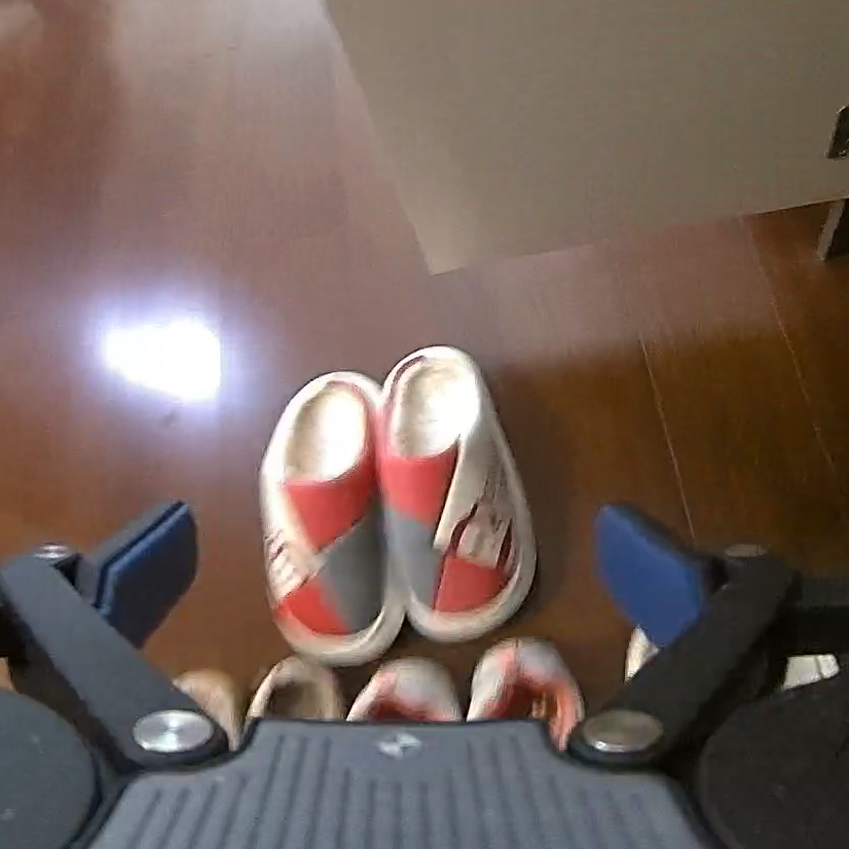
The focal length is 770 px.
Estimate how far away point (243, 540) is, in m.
0.724
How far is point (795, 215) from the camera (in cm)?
74.4
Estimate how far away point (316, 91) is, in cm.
100.1
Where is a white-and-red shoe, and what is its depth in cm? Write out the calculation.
Pixel: (454, 497)
Edge pixels: (383, 509), (519, 476)
Apparent size = √((519 − 383)² + (509 − 476)²) = 140 px
Real size ≈ 11.4 cm
Depth = focal length × real size / apparent size = 770 × 11.4 / 140 = 62.7 cm
